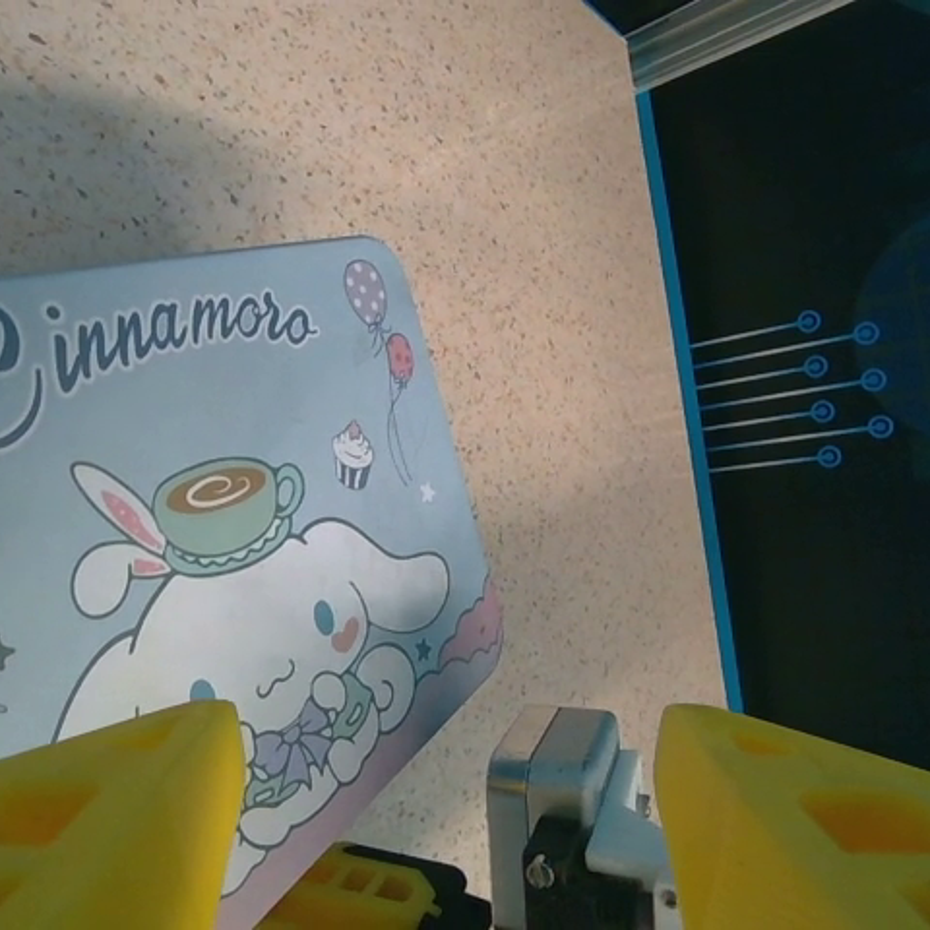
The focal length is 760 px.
lateral correction for the small silver metal block located at (x=564, y=795): right
Cam view up-or-down from the gripper's centerline for the small silver metal block located at (x=564, y=795): down
viewer distance to the small silver metal block located at (x=564, y=795): 5.9 inches
